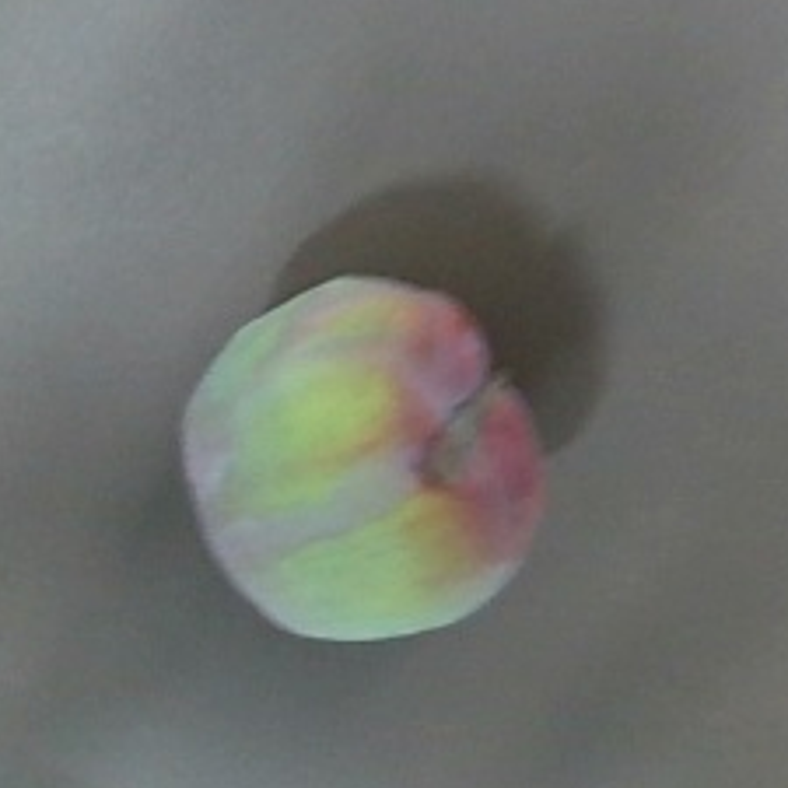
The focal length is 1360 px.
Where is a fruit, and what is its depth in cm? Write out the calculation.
Position in the image: (365, 457)
Opposite edges: (263, 313), (458, 621)
Size in the image = √((458 - 263)² + (621 - 313)²) = 365 px
Actual size ≈ 7.5 cm
Depth = focal length × actual size / size in the image = 1360 × 7.5 / 365 = 27.9 cm
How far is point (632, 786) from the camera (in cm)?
38.7
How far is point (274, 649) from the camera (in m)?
0.361
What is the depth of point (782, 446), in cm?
33.8
